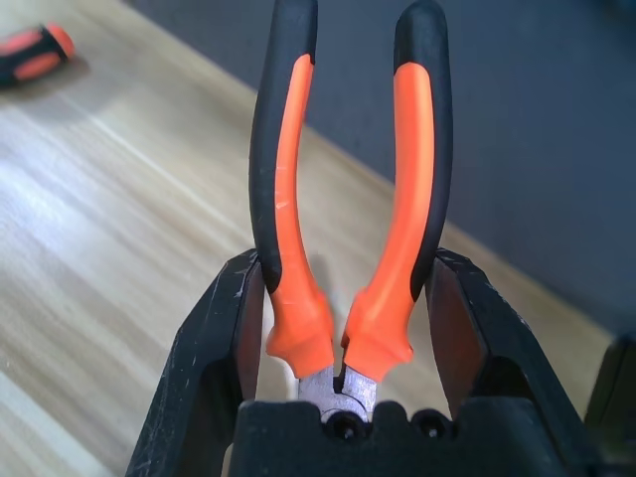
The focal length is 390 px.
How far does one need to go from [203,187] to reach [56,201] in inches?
3.50

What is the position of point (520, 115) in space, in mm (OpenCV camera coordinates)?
(99, -59, 188)

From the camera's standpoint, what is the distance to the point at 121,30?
31.6cm

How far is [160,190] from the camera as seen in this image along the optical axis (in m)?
0.253

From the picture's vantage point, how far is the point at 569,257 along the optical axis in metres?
0.227

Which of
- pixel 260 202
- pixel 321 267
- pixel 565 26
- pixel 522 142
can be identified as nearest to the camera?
pixel 260 202

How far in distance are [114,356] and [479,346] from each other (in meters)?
0.189

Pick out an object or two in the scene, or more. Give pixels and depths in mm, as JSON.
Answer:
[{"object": "orange-and-black pliers", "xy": [287, 211], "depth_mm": 106}]

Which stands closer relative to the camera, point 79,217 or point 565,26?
point 565,26

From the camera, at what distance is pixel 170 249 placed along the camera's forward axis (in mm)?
235

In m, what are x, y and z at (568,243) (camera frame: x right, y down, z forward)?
(0.145, 0.004, 0.221)

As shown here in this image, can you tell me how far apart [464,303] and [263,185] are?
0.058m

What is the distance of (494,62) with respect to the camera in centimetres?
17.8

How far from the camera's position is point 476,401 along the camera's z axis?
0.211 ft

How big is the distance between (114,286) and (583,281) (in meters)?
0.275

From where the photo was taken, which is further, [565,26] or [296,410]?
[565,26]

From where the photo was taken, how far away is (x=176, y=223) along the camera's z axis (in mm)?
243

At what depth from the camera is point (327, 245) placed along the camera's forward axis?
0.820ft
